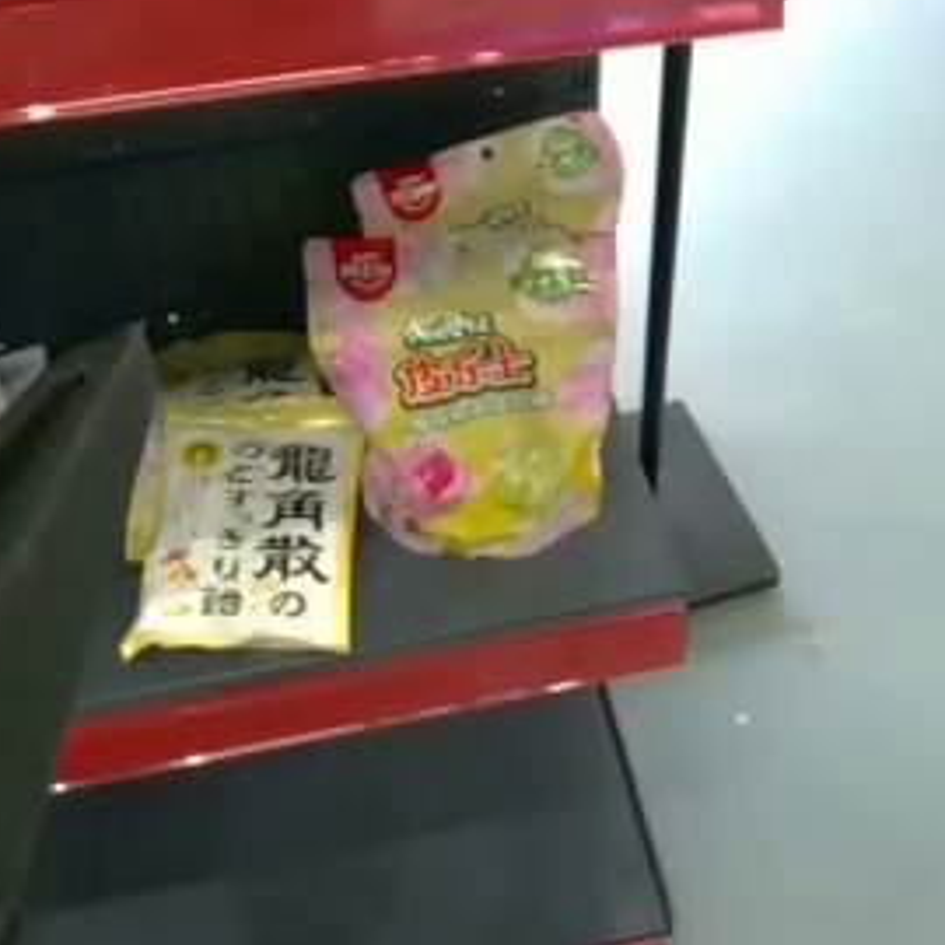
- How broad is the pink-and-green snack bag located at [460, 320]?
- My estimate is 15.2 cm.
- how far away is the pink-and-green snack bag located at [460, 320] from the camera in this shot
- Roughly 62.6 cm from the viewpoint.
